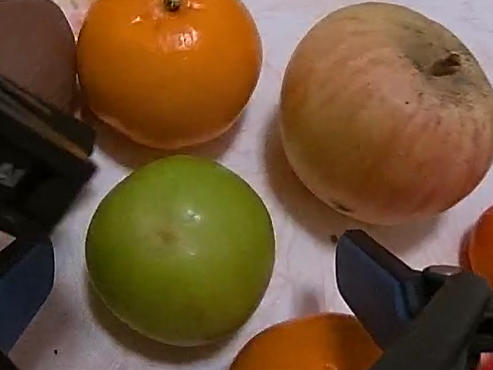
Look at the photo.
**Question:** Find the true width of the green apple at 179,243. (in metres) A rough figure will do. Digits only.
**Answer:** 0.05

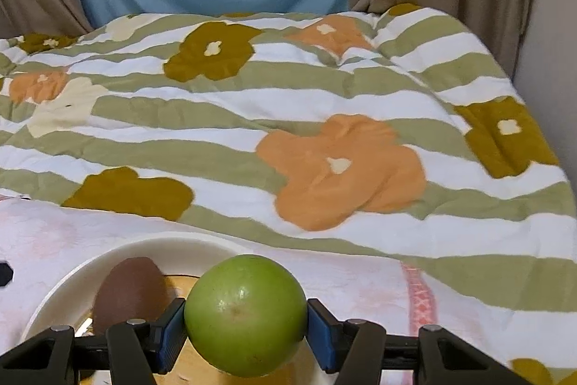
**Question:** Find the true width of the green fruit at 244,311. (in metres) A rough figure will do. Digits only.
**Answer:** 0.04

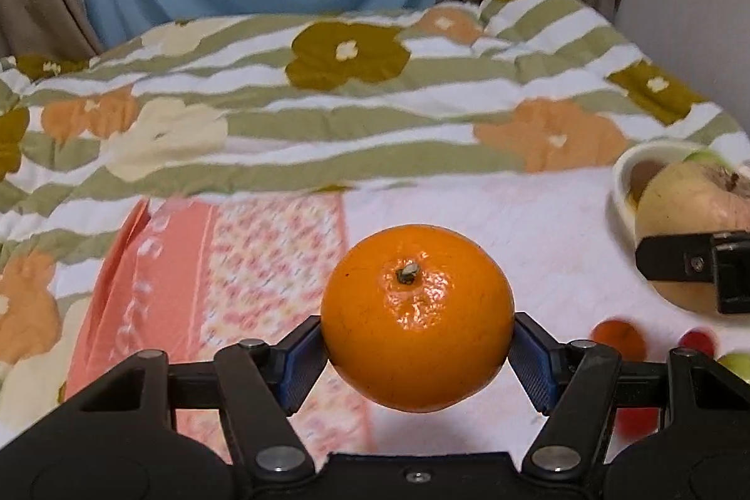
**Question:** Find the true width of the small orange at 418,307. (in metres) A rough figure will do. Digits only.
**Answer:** 0.06

